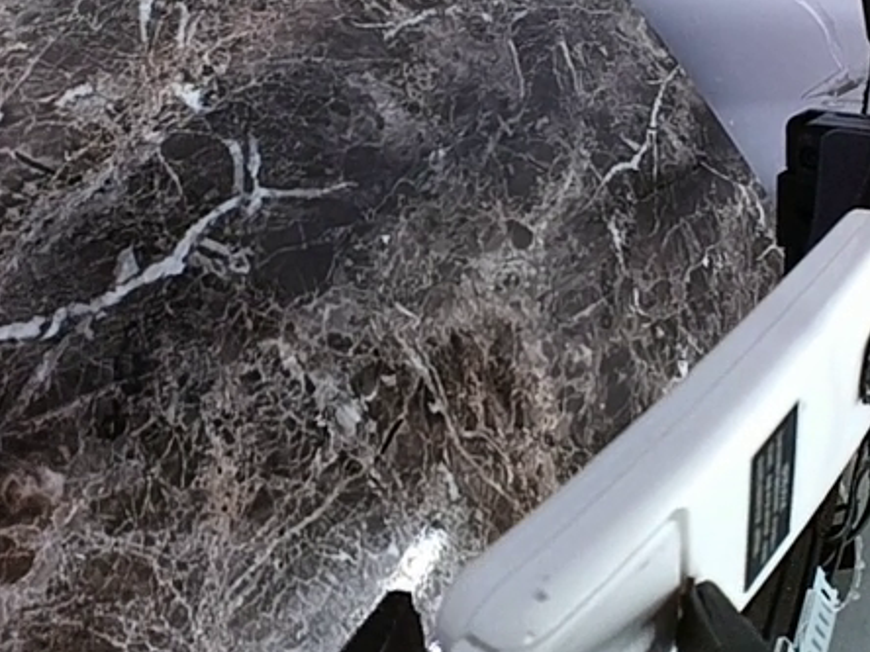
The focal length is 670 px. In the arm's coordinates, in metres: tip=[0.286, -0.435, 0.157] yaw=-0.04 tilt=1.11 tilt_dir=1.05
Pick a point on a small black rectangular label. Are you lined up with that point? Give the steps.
Small black rectangular label: at (776, 459)
Where the gripper would land if lowered vertically: (552, 617)
Gap right in the picture ≈ 0.028 m
Gap up in the picture ≈ 0.023 m
Picture right, in the arm's axes = (cos(yaw), sin(yaw)) = (cos(-0.04), sin(-0.04)) = (0.999, -0.040)
Picture up, in the arm's axes = (-sin(yaw), cos(yaw)) = (0.040, 0.999)
Move = gap right × picture right + gap up × picture up = 0.028 × (0.999, -0.040) + 0.023 × (0.040, 0.999) = (0.029, 0.022) m
Target = tip + move = (0.286, -0.435) + (0.029, 0.022) = (0.315, -0.413) m
Length of the move = √(0.029² + 0.022²) = 0.036 m
Lined up (within 0.02 m)? 0.036 ≥ 0.02, so no
